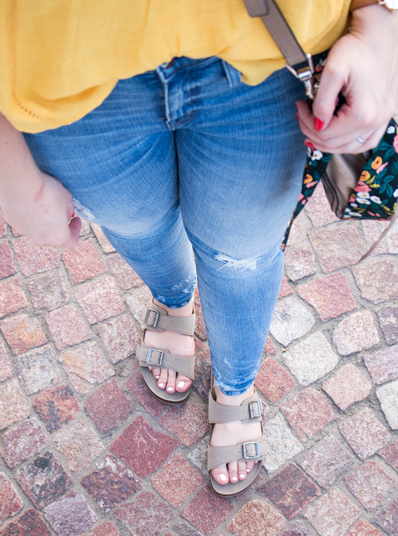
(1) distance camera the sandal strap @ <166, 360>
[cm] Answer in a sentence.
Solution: The depth is 93.3 centimetres.
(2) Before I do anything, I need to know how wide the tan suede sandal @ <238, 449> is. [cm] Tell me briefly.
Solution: About 9.7 centimetres across.
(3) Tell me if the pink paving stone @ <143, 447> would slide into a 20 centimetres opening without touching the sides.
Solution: Yes.
